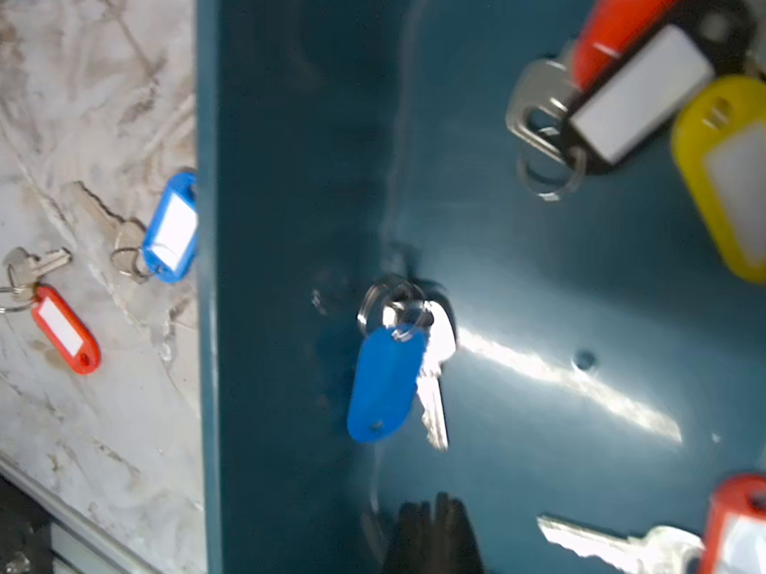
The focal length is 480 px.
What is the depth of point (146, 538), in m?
0.26
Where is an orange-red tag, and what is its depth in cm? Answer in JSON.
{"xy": [756, 519], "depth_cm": 12.8}
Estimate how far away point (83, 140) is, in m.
0.20
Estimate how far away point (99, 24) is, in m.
0.18
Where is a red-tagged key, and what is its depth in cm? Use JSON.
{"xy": [51, 314], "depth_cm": 23.7}
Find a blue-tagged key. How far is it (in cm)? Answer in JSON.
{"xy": [390, 360], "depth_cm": 14.9}
